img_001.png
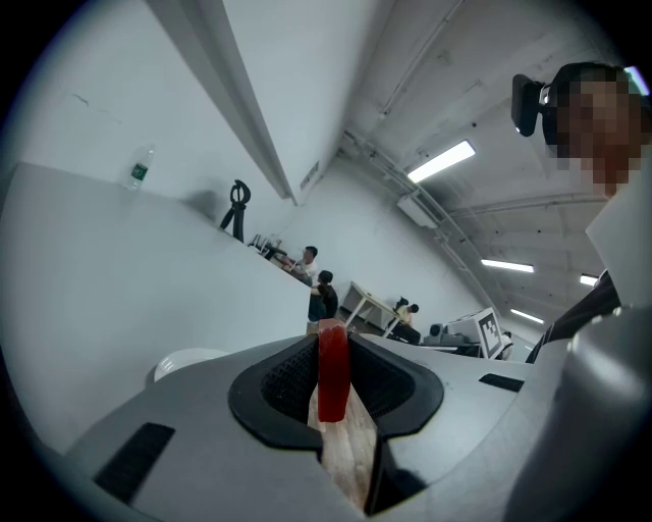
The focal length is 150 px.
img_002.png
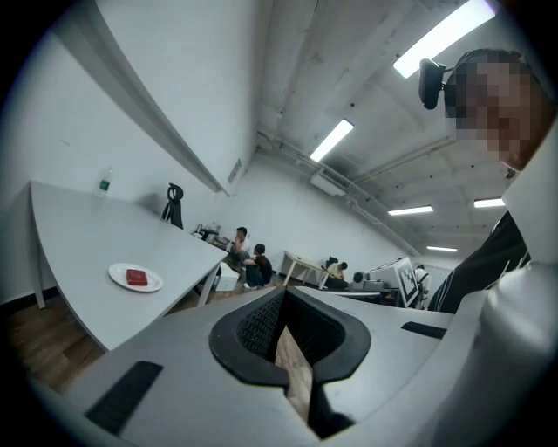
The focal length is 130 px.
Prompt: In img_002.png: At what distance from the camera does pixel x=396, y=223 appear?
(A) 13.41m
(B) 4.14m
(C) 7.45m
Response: B

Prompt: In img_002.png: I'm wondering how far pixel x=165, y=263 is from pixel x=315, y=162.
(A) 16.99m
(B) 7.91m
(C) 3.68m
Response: C

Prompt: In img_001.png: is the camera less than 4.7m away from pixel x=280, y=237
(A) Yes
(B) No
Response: A

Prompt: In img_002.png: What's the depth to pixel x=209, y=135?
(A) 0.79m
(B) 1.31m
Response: B

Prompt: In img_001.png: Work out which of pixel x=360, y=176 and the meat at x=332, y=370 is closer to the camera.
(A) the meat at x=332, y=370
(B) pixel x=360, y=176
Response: A

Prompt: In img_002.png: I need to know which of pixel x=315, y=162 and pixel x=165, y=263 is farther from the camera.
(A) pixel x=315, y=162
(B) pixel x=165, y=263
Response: A

